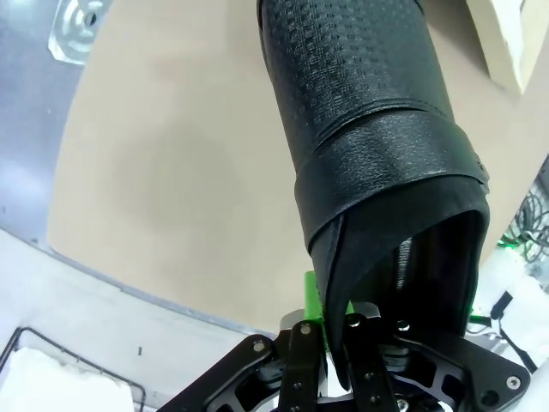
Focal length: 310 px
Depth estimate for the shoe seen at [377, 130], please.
Depth: 0.088 meters.
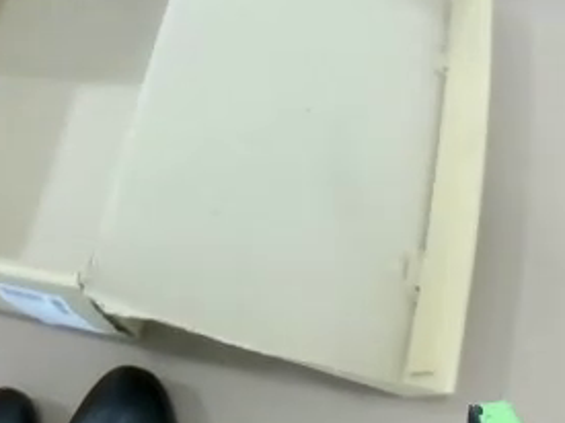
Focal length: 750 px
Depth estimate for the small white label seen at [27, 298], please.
Depth: 0.414 meters.
